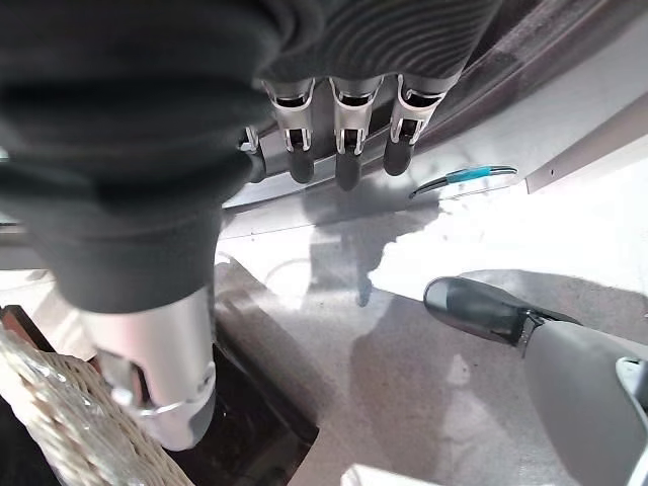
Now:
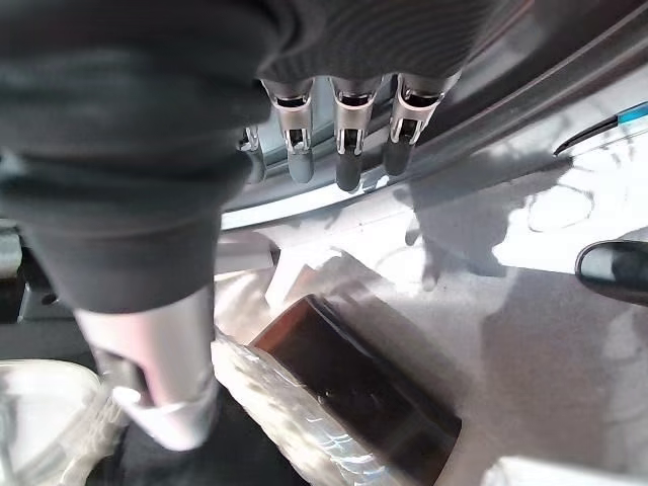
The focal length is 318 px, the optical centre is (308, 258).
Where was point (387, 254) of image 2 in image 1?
[276, 267]
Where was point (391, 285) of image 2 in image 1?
[274, 297]
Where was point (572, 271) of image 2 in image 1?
[421, 299]
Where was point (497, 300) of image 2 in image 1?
[363, 319]
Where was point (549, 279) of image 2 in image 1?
[404, 305]
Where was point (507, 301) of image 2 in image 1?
[371, 320]
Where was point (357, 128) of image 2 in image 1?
on the gripper
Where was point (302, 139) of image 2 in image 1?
on the gripper
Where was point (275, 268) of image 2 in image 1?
hidden
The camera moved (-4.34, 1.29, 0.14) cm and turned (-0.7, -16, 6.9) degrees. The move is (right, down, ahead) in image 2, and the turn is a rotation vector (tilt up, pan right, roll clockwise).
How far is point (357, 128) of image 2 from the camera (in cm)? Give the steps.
In image 1: it moves with the camera, so can't triangulate
Depth by eye: about 15.4 cm
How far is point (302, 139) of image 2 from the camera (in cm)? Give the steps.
In image 1: it moves with the camera, so can't triangulate
Depth by eye: about 16.1 cm
